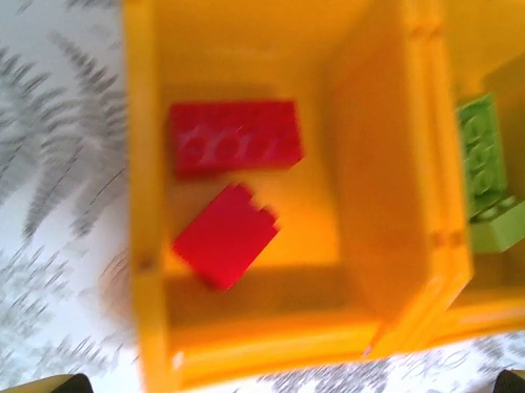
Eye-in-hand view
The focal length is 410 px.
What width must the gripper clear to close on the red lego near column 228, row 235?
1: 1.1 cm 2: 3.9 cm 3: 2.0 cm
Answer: 2
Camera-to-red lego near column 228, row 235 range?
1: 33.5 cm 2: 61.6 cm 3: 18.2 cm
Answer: 3
